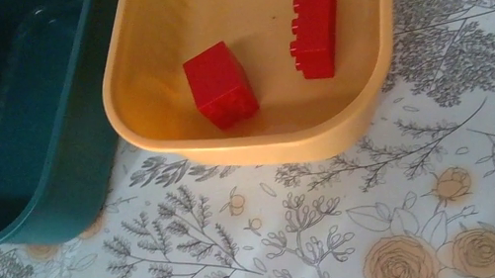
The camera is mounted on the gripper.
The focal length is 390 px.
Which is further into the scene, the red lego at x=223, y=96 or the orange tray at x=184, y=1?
The orange tray.

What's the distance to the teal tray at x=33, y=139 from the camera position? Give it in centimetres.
32cm.

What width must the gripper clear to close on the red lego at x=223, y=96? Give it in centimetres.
3cm.

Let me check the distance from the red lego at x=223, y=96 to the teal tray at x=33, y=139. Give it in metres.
0.19m.

